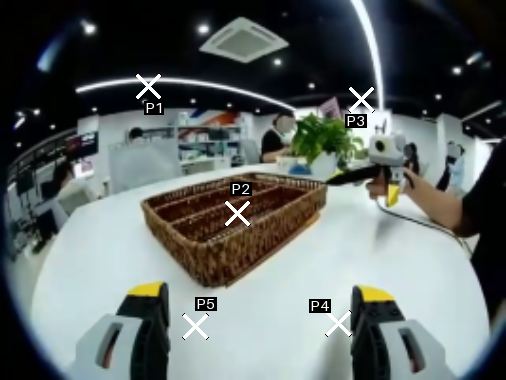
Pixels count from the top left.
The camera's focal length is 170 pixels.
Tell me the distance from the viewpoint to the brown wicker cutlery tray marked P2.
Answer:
285 millimeters
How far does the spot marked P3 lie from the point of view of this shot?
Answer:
3302 millimeters
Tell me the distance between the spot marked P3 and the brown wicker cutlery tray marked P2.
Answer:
5023 millimeters
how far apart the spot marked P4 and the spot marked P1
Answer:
4823 millimeters
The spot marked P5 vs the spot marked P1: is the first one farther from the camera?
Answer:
No
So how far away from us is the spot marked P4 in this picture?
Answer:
102 millimeters
